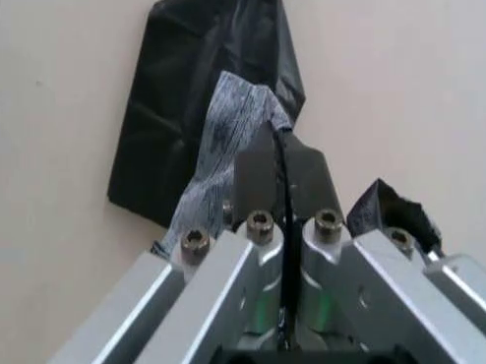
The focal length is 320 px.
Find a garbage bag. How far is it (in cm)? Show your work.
Pixel: (225, 24)
Opposite edges: (141, 49), (302, 87)
Size in pixels = √((302 - 141)² + (87 - 49)²) = 165 px
Real size ≈ 27.6 cm
Depth = focal length × real size / size in pixels = 320 × 27.6 / 165 = 53.5 cm
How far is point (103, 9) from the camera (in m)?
0.468
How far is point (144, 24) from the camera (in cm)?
49.0
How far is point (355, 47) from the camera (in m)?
0.623
